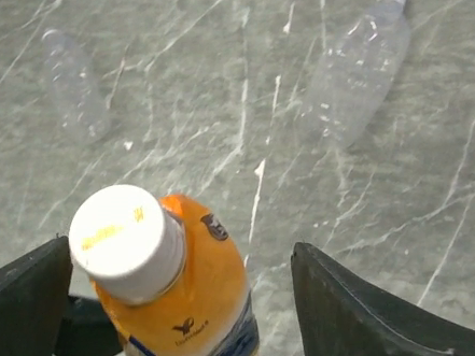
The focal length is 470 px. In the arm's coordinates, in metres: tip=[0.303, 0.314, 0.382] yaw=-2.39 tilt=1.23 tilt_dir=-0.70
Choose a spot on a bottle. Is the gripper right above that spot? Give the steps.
Bottle: pixel (155, 253)
Going straight down, the gripper lands at: (178, 251)
Error right in the image ≈ 0.000 m
Error up in the image ≈ -0.004 m
Image right, in the arm's axes = (cos(yaw), sin(yaw)) = (cos(-2.39), sin(-2.39)) = (-0.731, -0.683)
Image up, in the arm's axes = (-sin(yaw), cos(yaw)) = (0.683, -0.731)
Move = error right × image right + error up × image up = 0.000 × (-0.731, -0.683) + (-0.004) × (0.683, -0.731) = (-0.003, 0.003) m
Target = tip + move = (0.303, 0.314) + (-0.003, 0.003) = (0.300, 0.317) m
Distance to move = √((-0.003)² + 0.003²) = 0.004 m
Lined up (within 0.02 m)? 0.004 < 0.02, so yes
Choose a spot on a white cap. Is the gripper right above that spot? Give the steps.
White cap: pixel (126, 237)
Going straight down, the gripper lands at: (178, 251)
Error right in the image ≈ -0.008 m
Error up in the image ≈ 0.000 m
Image right, in the arm's axes = (cos(yaw), sin(yaw)) = (cos(-2.39), sin(-2.39)) = (-0.731, -0.683)
Image up, in the arm's axes = (-sin(yaw), cos(yaw)) = (0.683, -0.731)
Move = error right × image right + error up × image up = -0.008 × (-0.731, -0.683) + 0.000 × (0.683, -0.731) = (0.006, 0.005) m
Target = tip + move = (0.303, 0.314) + (0.006, 0.005) = (0.309, 0.319) m
Distance to move = √(0.006² + 0.005²) = 0.008 m
Lined up (within 0.02 m)? 0.008 < 0.02, so yes
